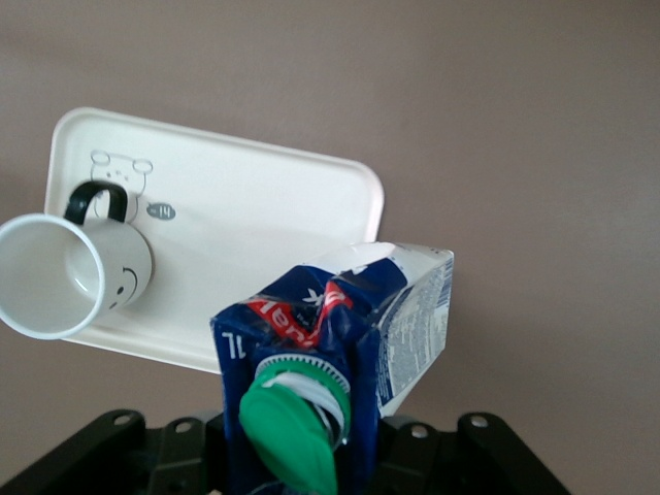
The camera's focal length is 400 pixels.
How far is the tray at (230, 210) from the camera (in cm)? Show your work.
Actual size ≈ 22.6 cm
Opposite edges: (179, 364), (225, 135)
Apparent size = √((225 − 179)² + (364 − 135)²) = 234 px
Depth = focal length × actual size / apparent size = 400 × 22.6 / 234 = 38.6 cm
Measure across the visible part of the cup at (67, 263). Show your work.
Actual size ≈ 8.5 cm
Opposite edges: (42, 213), (95, 319)
Apparent size = √((95 − 42)² + (319 − 213)²) = 119 px
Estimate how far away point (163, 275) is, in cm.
38.5
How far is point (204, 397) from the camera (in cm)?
39.9
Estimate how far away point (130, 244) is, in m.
0.35
